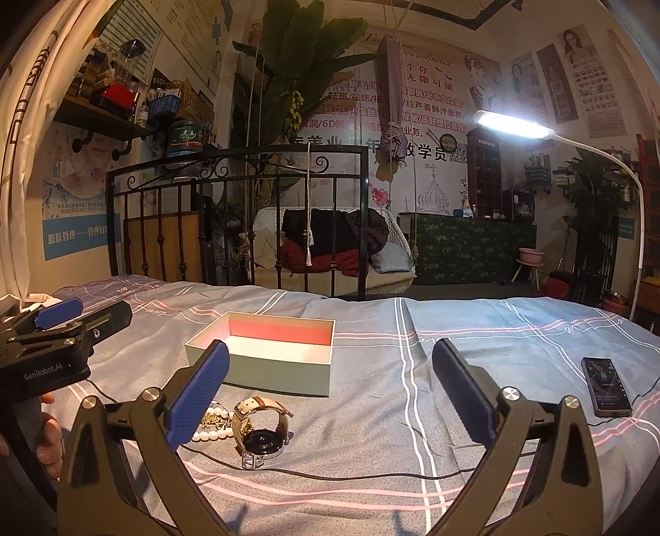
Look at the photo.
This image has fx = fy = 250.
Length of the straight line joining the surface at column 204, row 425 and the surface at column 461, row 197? About 10.7 feet.
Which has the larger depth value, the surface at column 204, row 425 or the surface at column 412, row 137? The surface at column 412, row 137.
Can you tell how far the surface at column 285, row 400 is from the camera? About 0.9 feet.
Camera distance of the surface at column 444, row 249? About 7.9 feet.
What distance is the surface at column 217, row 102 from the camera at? About 6.9 feet.
